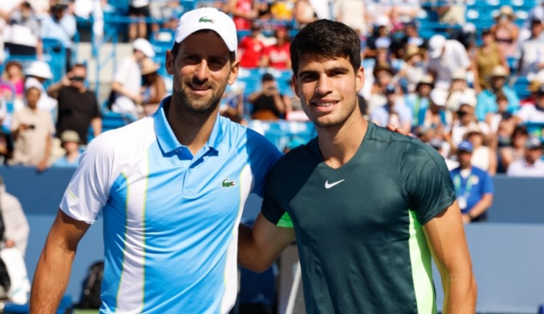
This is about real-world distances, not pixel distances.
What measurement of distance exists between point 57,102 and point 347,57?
8217 mm

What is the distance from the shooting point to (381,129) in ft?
11.0

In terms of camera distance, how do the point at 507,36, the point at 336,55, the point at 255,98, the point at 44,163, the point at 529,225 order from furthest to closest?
1. the point at 507,36
2. the point at 255,98
3. the point at 44,163
4. the point at 529,225
5. the point at 336,55

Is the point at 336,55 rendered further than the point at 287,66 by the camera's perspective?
No

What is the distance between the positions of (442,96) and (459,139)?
3.90ft

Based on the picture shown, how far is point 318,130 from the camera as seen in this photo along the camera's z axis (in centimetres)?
330

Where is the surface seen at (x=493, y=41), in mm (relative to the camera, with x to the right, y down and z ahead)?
(3435, -1800, 13352)

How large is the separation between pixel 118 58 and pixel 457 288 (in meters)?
11.2

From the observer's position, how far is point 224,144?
11.5 ft

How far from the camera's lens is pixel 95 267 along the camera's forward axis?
25.8 feet

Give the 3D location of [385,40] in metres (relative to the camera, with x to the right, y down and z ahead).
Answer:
(1.74, -1.79, 13.23)

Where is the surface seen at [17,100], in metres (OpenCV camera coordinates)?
(-3.33, -0.74, 11.25)

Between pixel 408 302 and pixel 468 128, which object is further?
pixel 468 128

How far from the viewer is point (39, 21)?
13.1 meters

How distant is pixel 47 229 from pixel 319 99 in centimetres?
574

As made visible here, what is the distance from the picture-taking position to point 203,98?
10.8ft

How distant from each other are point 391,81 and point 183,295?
9.15m

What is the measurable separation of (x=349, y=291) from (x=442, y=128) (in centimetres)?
733

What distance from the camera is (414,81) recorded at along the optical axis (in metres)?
12.3

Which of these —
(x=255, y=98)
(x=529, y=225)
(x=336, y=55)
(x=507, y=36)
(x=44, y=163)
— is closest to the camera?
(x=336, y=55)

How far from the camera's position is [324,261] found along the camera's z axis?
3.26 meters

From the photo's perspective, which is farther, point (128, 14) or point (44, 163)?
point (128, 14)

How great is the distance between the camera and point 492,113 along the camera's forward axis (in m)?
11.5
